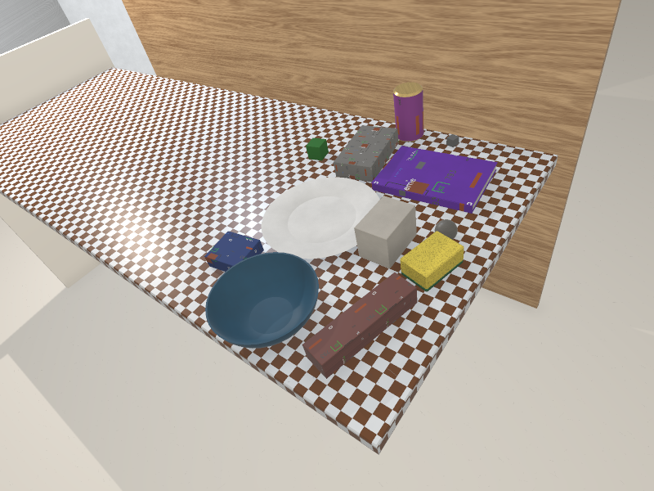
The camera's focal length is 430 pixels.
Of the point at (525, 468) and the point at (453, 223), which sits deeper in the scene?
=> The farther one is the point at (525, 468).
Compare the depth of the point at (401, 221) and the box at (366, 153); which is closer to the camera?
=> Going with the point at (401, 221).
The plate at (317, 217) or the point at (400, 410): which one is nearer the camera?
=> The point at (400, 410), by the look of it.
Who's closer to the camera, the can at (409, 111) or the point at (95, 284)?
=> The can at (409, 111), I think.
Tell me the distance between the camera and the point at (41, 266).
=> The depth is 85.9 inches.
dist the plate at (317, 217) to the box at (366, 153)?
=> Approximately 7.7 inches.
